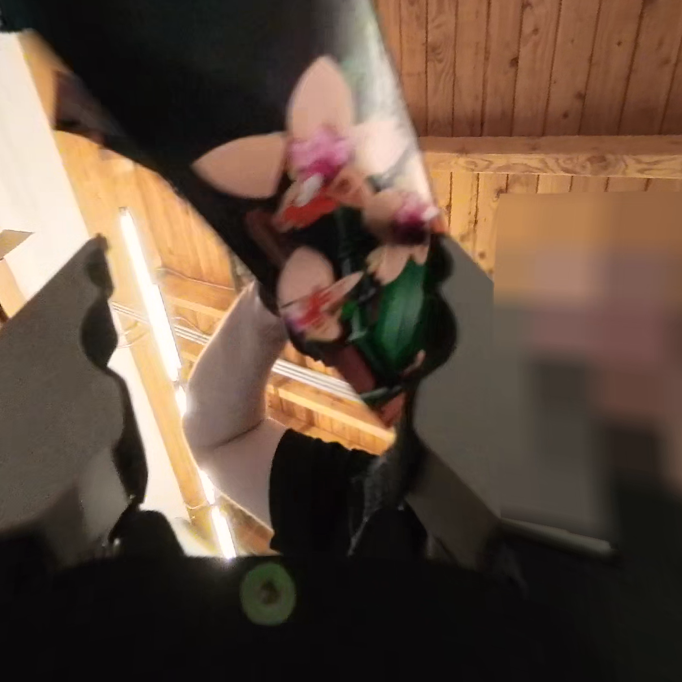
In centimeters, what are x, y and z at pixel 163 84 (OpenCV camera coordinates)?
(-3.5, -5.1, 7.8)

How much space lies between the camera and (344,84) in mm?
100

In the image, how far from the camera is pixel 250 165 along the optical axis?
0.100 metres

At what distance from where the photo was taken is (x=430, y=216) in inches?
5.76

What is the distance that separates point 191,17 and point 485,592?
97mm

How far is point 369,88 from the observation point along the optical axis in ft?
0.341

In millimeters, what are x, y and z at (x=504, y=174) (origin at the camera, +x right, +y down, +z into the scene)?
(740, -811, 2190)

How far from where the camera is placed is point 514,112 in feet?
6.617

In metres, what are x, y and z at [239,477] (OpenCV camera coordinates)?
(-0.127, 0.153, 0.553)

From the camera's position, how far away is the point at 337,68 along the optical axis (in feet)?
0.314

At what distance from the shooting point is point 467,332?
97 mm

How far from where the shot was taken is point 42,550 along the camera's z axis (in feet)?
0.195

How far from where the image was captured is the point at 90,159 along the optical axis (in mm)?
3051

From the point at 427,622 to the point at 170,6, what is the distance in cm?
9.8

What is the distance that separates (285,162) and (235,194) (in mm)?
14
